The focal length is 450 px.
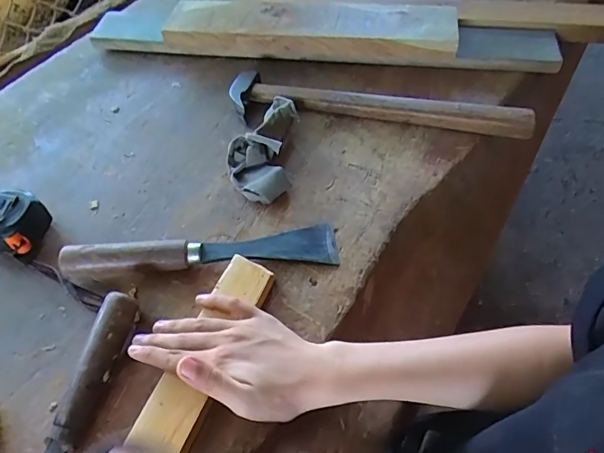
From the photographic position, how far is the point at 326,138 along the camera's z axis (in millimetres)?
529

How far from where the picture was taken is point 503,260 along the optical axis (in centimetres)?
118.9

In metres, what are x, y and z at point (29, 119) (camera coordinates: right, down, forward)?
(-0.348, -0.136, 0.570)

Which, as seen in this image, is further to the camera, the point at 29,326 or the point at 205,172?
the point at 205,172

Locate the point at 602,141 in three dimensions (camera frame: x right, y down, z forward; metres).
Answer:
(0.951, -0.270, 1.411)

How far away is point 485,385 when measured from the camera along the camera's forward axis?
337mm

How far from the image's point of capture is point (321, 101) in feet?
1.784

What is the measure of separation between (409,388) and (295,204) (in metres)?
0.220

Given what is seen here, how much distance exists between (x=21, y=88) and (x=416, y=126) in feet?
1.726

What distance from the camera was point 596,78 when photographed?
142.5cm

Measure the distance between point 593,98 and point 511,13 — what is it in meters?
1.073

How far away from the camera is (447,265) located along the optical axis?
530 mm

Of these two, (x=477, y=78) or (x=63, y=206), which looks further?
(x=477, y=78)

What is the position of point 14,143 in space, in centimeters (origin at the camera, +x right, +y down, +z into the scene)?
(-35.1, -10.1, 54.5)

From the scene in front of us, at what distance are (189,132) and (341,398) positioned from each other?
37.3 centimetres

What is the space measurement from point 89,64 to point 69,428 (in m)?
0.491

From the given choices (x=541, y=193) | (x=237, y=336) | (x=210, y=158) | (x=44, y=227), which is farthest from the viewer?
(x=541, y=193)

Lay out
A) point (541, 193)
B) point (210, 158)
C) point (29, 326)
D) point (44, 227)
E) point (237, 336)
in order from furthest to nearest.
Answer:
point (541, 193) > point (210, 158) > point (44, 227) > point (29, 326) > point (237, 336)

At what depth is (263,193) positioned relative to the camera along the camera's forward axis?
46.8 centimetres

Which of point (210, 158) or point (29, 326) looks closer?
point (29, 326)

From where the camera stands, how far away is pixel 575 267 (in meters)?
1.182

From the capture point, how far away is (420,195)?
18.74 inches

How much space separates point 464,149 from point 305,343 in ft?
0.982
